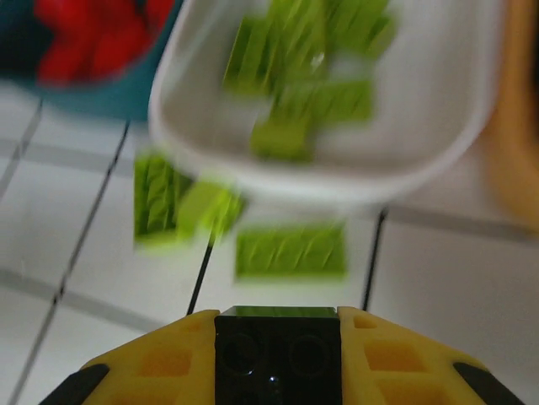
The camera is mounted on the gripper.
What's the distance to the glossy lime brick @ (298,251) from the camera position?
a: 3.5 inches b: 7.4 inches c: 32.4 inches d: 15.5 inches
b
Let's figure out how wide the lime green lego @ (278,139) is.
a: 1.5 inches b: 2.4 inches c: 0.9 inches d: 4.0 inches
c
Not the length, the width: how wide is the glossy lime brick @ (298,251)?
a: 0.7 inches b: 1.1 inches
b
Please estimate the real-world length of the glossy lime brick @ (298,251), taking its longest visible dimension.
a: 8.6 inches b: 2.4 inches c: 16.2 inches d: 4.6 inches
b
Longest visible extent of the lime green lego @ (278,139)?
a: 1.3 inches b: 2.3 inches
a
